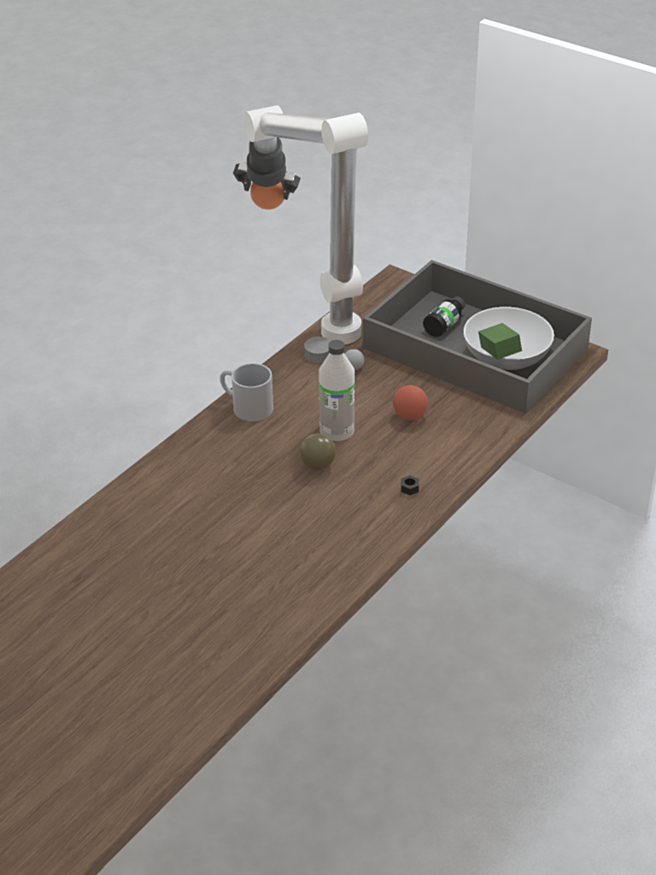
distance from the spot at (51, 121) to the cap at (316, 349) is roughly 271 cm
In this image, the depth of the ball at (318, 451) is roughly 271 cm.
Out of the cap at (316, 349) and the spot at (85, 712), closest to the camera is the spot at (85, 712).
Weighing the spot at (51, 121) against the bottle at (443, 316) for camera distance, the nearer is the bottle at (443, 316).
